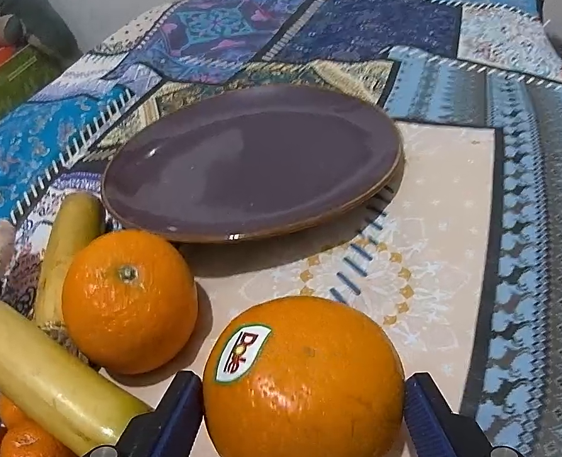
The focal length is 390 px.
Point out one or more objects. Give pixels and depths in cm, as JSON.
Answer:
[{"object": "purple plate", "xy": [249, 160], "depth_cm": 25.8}, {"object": "patchwork cloth", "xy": [551, 220], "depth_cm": 18.0}, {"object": "Dole sticker", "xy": [242, 354], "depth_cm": 10.4}]

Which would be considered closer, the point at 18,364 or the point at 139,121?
the point at 18,364

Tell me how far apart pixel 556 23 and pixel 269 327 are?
58.85 inches

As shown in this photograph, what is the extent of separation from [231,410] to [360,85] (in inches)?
11.83

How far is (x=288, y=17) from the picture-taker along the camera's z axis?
0.47 meters

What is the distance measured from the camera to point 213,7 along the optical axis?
19.68 inches

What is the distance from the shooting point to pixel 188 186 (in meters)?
0.24

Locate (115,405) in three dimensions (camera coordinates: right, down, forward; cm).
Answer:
(-6.0, 6.1, 11.9)

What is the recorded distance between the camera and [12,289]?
0.22 metres

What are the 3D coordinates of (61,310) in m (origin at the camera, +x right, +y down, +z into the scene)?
(-0.100, 0.033, 0.154)

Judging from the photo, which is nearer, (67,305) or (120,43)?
(67,305)

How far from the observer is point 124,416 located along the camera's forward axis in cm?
11.6

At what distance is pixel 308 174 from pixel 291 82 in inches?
6.36

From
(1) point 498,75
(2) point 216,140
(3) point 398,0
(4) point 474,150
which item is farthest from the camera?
(3) point 398,0

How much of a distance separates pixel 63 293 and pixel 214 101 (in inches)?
8.42

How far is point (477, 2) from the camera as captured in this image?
0.40 metres

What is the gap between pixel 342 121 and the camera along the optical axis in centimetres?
26.5

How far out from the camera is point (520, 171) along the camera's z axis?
0.21 m
